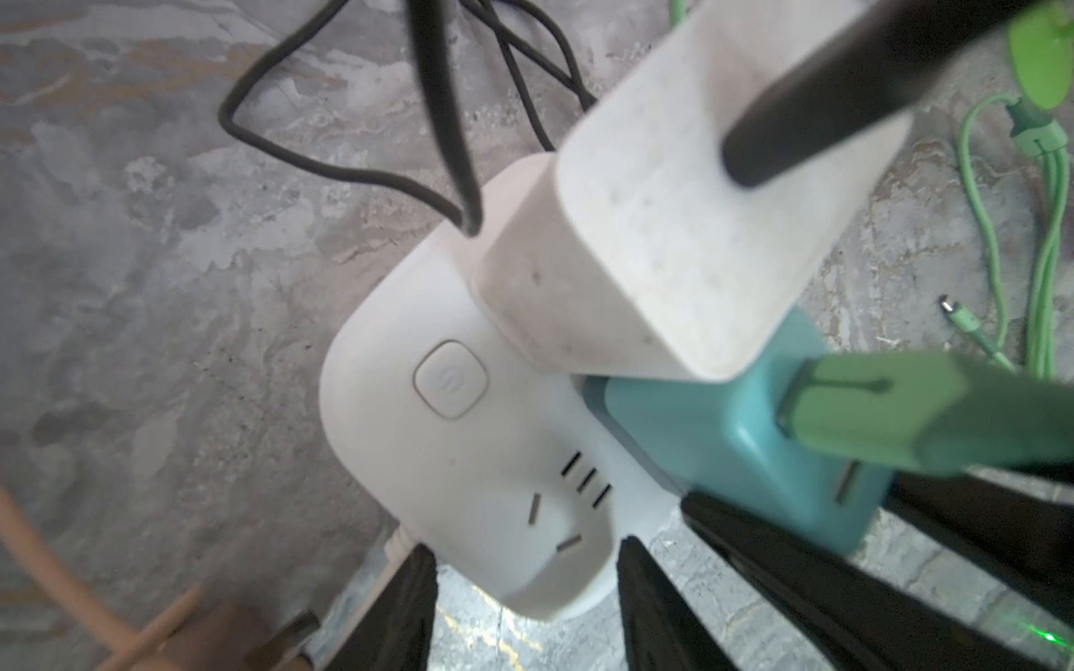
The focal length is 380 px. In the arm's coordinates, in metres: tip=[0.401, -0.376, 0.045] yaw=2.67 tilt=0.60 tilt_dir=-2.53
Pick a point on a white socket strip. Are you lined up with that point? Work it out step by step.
White socket strip: pixel (465, 465)
Spot straight below the gripper: (523, 558)
Gap right in the image ≈ -0.014 m
Gap up in the image ≈ 0.023 m
Image right, in the arm's axes = (cos(yaw), sin(yaw)) = (cos(2.67), sin(2.67)) = (-0.891, 0.454)
Image up, in the arm's axes = (-sin(yaw), cos(yaw)) = (-0.454, -0.891)
Move = gap right * image right + gap up * image up = -0.014 * (-0.891, 0.454) + 0.023 * (-0.454, -0.891) = (0.002, -0.027) m
New position = tip + move = (0.401, -0.376) + (0.002, -0.027) = (0.403, -0.403) m
Distance to move = sqrt(0.002^2 + (-0.027)^2) = 0.027 m
Lined up (within 0.02 m)? 0.027 >= 0.02, so no
